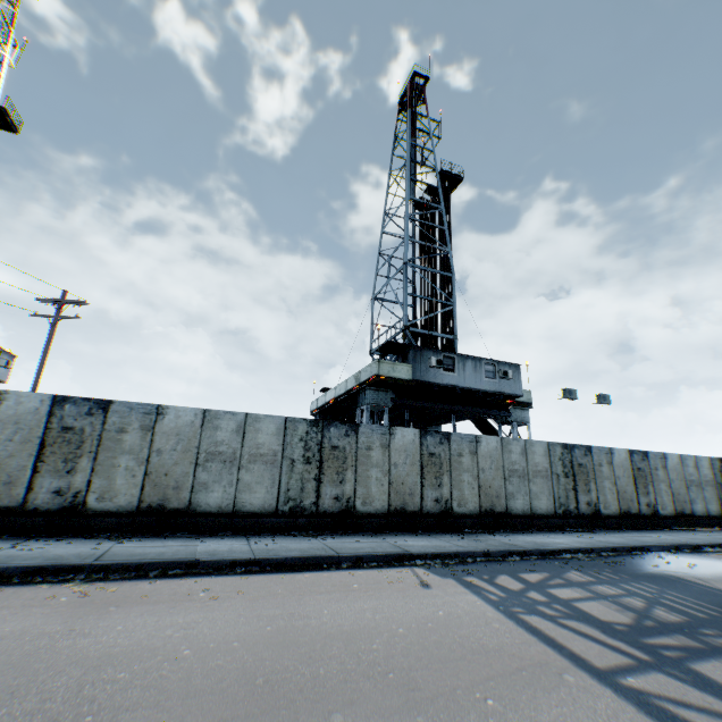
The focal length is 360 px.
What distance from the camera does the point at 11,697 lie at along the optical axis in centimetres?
314

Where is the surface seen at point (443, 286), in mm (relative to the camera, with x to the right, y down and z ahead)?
(6150, -5504, 27119)

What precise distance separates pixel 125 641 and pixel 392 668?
3095mm

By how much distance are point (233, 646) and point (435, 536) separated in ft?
28.0

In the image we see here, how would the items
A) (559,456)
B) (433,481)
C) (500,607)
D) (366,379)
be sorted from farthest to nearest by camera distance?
1. (366,379)
2. (559,456)
3. (433,481)
4. (500,607)

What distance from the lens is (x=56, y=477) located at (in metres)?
9.16

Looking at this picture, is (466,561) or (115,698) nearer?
(115,698)

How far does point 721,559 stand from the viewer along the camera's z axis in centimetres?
1106

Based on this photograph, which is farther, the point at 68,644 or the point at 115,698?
the point at 68,644

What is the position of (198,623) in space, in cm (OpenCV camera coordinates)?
(-215, 349, 480)

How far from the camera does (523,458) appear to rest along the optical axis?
48.0 feet

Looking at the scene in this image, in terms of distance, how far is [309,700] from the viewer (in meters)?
3.29

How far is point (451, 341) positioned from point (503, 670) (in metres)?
22.9

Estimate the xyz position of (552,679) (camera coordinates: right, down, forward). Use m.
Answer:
(2.03, 3.38, 3.85)

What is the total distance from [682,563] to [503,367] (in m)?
11.4

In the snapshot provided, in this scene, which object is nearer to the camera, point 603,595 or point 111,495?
point 603,595

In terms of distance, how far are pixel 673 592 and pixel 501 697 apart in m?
6.41

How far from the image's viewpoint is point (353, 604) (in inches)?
227

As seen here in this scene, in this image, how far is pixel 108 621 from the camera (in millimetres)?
4736

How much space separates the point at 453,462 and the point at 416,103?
31.6 meters

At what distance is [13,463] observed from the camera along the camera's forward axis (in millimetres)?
8926

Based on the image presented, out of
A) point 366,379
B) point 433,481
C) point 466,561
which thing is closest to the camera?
point 466,561

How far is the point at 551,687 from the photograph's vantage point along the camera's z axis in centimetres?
370
